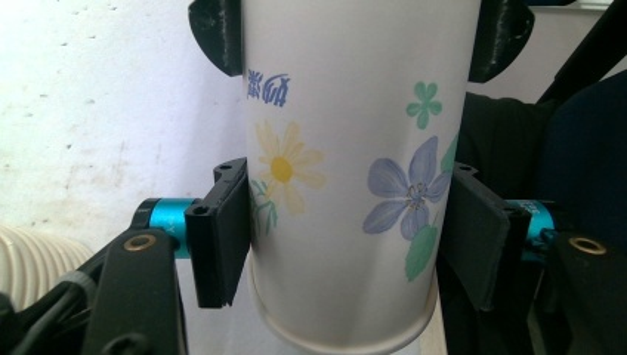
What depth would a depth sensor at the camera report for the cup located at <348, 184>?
6.9 cm
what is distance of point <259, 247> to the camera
9.0 cm
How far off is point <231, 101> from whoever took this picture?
20.4 cm
